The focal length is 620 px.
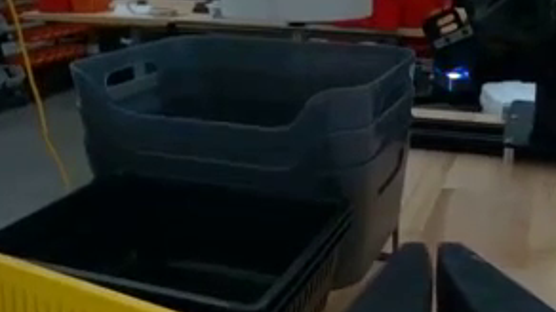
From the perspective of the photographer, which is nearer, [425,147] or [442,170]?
[442,170]

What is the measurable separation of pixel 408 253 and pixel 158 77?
40.6cm

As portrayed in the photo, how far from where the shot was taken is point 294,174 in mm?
353

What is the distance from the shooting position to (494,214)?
1.855 feet

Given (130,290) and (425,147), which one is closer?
(130,290)

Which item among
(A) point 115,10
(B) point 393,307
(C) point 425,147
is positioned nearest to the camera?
(B) point 393,307

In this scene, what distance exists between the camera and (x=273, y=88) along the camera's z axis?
47.7 cm

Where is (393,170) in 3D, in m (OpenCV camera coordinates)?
(0.079, 0.010, 0.413)

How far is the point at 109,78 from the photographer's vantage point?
43.2 cm

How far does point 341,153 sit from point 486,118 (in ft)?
1.729

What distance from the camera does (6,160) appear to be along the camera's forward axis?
3.354 meters

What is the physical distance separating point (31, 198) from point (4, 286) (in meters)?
2.744

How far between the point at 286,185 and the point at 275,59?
0.478 ft

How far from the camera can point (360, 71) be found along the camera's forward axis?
1.450ft

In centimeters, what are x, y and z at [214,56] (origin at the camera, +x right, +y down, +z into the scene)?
(-4.6, -7.6, 49.1)

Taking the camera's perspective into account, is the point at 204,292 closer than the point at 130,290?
No

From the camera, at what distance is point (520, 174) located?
658mm

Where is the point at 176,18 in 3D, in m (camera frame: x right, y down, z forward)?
(-0.407, -0.572, 2.681)

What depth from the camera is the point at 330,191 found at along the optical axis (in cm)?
35.2

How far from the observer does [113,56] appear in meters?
0.442

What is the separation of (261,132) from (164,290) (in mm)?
117

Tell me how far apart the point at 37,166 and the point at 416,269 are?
338.5cm

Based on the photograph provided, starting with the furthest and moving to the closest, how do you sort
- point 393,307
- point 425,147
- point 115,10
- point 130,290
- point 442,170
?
1. point 115,10
2. point 425,147
3. point 442,170
4. point 130,290
5. point 393,307
